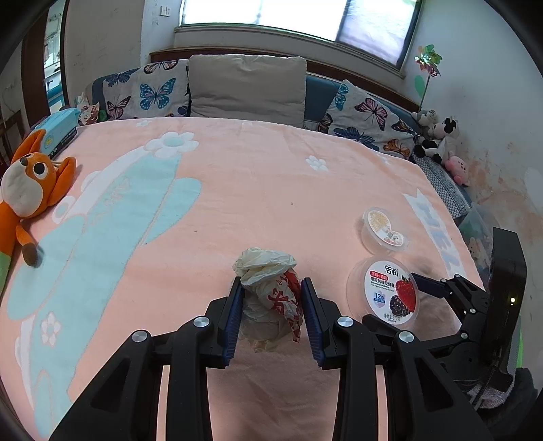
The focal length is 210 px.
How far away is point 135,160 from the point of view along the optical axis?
0.275 metres

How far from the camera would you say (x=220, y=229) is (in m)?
0.223

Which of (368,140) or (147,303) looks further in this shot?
(368,140)

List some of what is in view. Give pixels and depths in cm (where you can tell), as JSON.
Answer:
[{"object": "pink bed blanket", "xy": [254, 190], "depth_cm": 27.1}, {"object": "blue box", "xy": [57, 130]}, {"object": "beige cushion", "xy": [247, 84], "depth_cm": 81.1}, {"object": "orange plush fox", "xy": [30, 190]}]

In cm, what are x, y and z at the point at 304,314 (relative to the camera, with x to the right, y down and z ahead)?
(1.7, 4.3, 10.2)

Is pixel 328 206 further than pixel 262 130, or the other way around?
pixel 262 130

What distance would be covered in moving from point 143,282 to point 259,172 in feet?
0.695

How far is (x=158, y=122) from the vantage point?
1.180ft

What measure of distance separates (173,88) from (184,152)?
85.1 centimetres

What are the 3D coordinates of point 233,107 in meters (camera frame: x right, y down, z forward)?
(-0.177, -0.595, 0.874)

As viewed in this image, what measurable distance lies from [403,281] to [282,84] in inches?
38.82

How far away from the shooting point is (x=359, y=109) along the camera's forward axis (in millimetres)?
898

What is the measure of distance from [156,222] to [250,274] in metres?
0.164

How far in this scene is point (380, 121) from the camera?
0.917m

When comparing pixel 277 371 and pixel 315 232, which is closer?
pixel 277 371

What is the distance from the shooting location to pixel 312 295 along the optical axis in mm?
98

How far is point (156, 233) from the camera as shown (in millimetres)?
205

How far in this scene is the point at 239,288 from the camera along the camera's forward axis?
4.01 inches
